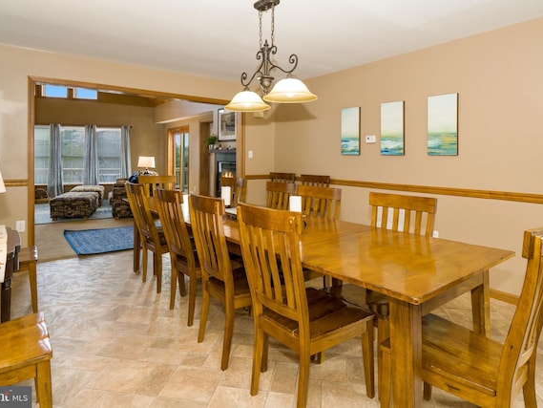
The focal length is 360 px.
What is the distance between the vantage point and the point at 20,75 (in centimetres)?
382

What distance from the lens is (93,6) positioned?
273cm

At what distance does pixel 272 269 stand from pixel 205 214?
2.13 feet

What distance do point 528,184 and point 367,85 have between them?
201cm

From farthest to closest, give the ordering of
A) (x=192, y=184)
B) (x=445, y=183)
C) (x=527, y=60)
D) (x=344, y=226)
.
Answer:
(x=192, y=184), (x=445, y=183), (x=527, y=60), (x=344, y=226)

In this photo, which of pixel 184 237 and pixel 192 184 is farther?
pixel 192 184

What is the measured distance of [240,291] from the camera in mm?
2109

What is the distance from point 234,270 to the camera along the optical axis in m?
2.45

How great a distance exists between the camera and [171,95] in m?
4.72

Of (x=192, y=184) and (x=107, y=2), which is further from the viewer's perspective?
(x=192, y=184)

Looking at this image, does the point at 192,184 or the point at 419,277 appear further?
the point at 192,184

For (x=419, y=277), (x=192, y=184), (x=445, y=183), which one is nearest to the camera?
(x=419, y=277)

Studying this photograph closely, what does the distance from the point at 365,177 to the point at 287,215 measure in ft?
10.1

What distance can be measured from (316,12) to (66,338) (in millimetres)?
2975

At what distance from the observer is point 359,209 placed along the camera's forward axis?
4443 millimetres

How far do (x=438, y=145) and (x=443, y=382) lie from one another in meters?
2.76

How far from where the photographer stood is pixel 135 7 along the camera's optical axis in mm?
2739

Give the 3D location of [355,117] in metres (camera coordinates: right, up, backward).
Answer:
(1.02, 1.05, -4.37)

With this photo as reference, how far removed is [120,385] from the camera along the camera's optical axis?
6.37ft

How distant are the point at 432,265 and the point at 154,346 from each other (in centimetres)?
179

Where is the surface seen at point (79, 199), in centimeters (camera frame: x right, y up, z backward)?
(-382, 9, -720)

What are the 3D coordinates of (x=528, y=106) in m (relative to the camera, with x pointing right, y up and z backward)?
(2.10, 0.80, -2.96)

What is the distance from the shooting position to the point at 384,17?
2904 millimetres
